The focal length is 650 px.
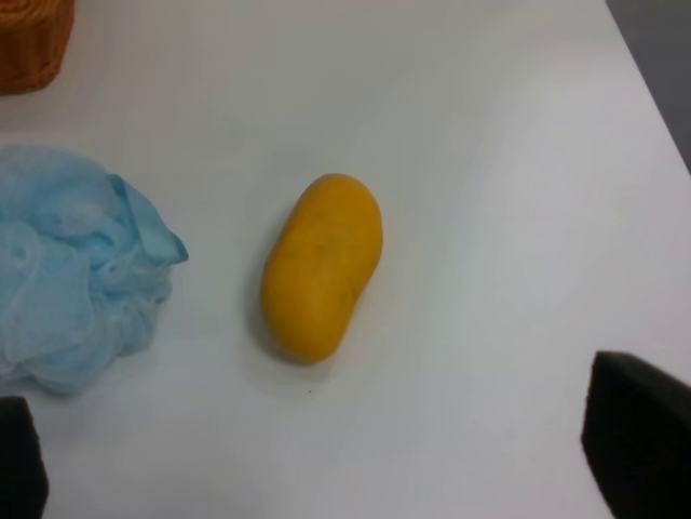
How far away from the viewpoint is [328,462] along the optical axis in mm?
304

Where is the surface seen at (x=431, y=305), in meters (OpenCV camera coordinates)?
(0.043, 0.023, 0.354)

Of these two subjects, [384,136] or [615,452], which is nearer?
[615,452]

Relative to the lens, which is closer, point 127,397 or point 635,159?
point 127,397

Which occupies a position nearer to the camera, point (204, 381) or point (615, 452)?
point (615, 452)

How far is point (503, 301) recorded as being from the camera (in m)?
0.36

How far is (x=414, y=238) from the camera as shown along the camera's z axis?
0.37 metres

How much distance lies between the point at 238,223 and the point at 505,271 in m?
0.15

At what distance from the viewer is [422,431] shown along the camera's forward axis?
0.32m

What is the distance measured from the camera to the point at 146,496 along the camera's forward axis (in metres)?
0.27

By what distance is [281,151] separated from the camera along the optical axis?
374 millimetres

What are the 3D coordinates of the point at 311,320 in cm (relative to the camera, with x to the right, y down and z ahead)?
(-1.8, 2.5, 28.8)

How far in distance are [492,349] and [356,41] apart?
0.681ft

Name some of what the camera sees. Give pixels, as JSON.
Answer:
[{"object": "pouf", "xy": [76, 281]}]

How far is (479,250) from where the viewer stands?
1.220ft

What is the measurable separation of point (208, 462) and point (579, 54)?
1.107 ft

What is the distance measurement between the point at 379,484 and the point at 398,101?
0.732 ft

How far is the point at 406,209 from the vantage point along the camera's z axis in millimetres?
374
